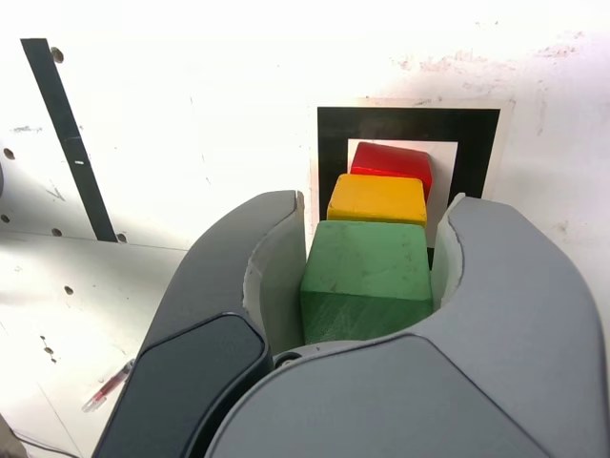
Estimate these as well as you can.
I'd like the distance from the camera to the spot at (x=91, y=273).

33.1 centimetres

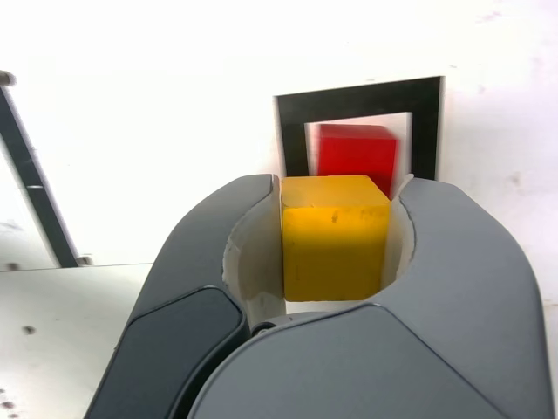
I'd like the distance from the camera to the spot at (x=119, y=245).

25.7 centimetres

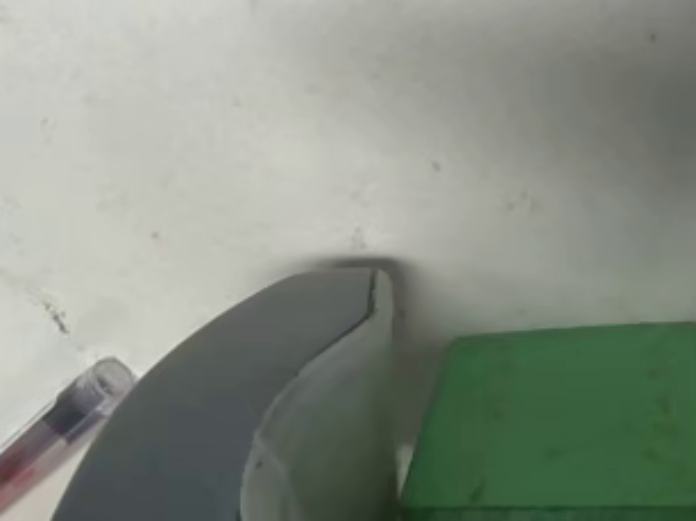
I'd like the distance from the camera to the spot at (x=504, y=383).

12.7 centimetres

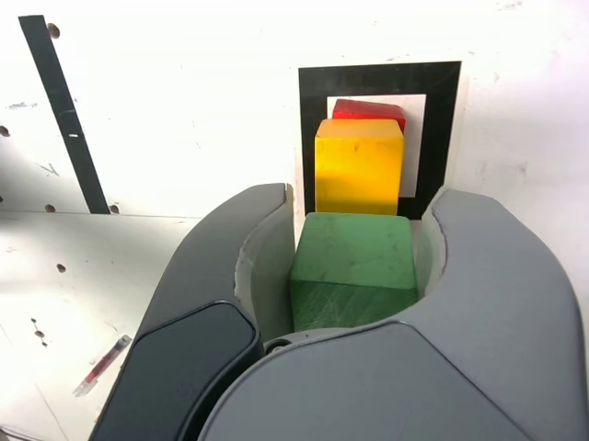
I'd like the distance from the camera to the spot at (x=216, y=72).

23.7 centimetres

